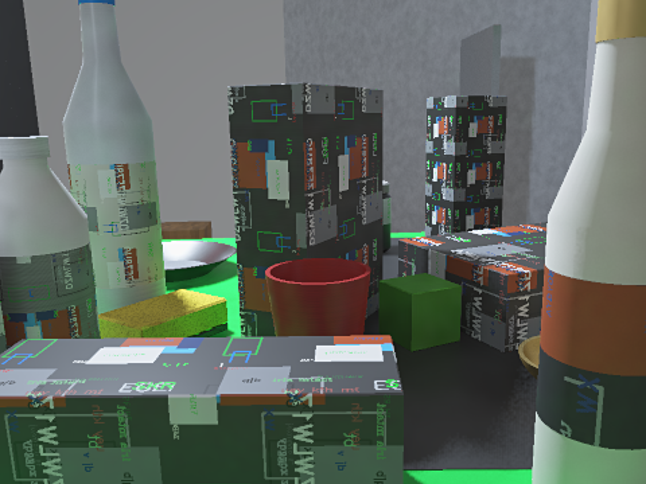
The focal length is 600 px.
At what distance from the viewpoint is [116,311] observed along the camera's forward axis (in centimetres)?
51.2

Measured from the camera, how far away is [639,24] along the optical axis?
24.1cm

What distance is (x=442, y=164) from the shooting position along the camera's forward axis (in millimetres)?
722

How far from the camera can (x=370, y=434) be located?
25.2 centimetres

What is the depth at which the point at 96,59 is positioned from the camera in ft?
1.72

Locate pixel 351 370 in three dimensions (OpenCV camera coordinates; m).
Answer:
(0.013, 0.058, 0.272)

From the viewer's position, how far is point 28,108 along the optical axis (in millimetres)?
1989

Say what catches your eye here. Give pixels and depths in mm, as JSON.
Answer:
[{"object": "block", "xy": [420, 311], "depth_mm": 477}, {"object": "box", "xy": [303, 184], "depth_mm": 443}]

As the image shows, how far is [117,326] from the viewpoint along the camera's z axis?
486 millimetres

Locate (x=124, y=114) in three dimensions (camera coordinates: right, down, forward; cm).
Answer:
(-17.0, -10.9, 52.2)

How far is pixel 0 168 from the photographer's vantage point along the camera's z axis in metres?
1.78
